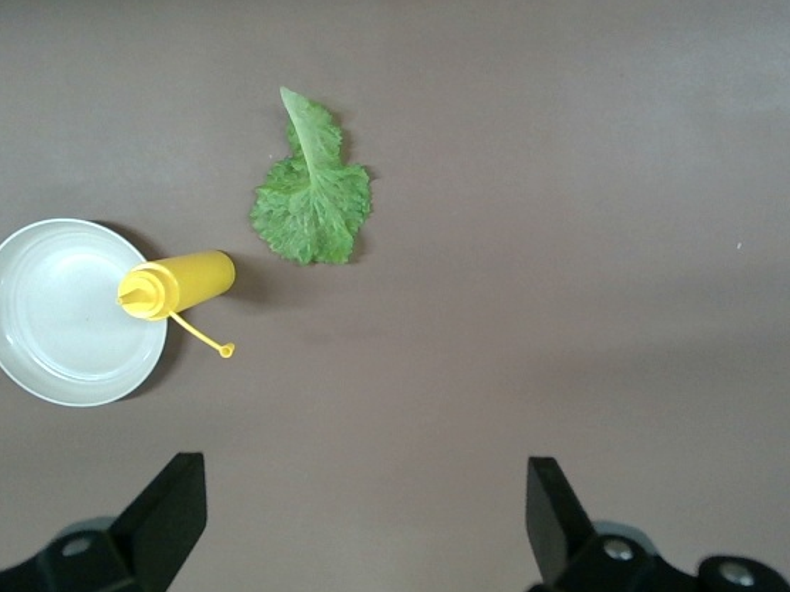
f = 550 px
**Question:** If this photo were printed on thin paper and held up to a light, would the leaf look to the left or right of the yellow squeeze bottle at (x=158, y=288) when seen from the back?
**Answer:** left

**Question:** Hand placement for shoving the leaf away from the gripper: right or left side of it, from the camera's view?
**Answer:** right

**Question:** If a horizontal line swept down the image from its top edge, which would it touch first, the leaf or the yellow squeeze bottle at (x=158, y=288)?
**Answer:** the leaf

